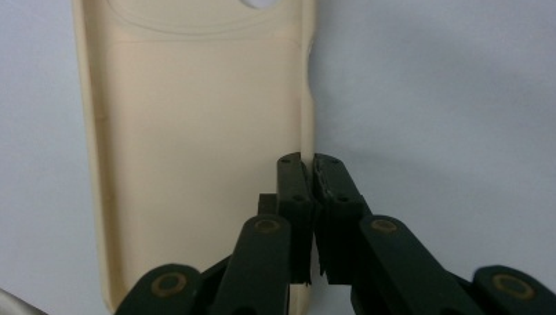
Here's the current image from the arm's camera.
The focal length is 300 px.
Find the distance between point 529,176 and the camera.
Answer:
About 4.3 inches.
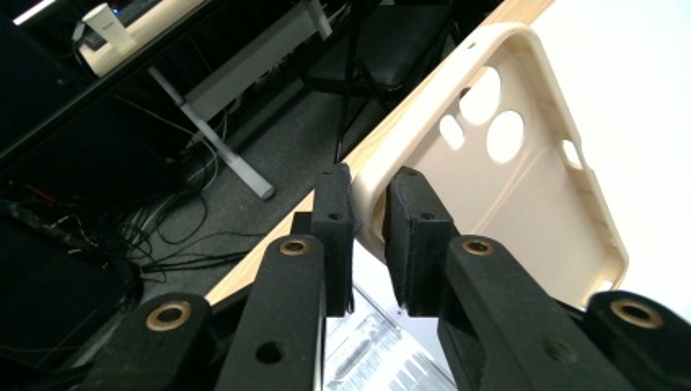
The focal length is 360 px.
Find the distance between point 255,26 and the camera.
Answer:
About 66.8 inches.
